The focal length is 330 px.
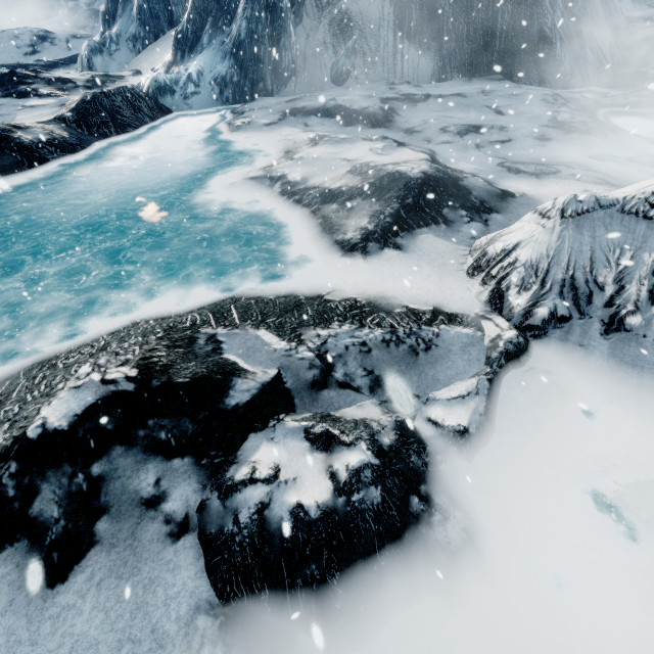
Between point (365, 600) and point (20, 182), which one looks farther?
point (20, 182)

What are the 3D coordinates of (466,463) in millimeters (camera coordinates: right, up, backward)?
(1466, -1434, -3438)

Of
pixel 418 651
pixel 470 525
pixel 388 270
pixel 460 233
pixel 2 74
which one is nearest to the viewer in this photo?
pixel 418 651

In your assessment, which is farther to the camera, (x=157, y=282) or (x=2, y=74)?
(x=2, y=74)

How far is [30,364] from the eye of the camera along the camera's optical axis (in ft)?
14.5

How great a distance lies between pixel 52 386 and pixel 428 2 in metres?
25.0

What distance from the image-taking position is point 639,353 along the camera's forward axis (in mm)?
4176

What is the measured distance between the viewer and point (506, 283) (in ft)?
16.0

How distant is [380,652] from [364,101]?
16547 mm

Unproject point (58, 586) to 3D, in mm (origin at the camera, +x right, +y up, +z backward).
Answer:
(-1977, -1909, -2410)

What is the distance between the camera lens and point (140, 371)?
332cm

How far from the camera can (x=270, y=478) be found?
9.43 ft

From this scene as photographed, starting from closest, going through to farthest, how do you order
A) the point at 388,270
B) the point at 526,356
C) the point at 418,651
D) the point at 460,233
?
the point at 418,651 → the point at 526,356 → the point at 388,270 → the point at 460,233

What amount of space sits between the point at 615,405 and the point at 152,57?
104 ft

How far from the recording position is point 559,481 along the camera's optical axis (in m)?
3.37

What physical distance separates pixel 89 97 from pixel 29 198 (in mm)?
6988

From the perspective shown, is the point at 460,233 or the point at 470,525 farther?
the point at 460,233

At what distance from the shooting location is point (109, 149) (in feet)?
40.1

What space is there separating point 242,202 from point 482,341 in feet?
21.8

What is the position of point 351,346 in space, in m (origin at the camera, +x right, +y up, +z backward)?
(0.30, -0.25, -4.12)

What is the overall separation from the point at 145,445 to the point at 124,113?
1617cm

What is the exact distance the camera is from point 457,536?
9.61 feet

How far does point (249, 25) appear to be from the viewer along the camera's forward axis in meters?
16.6
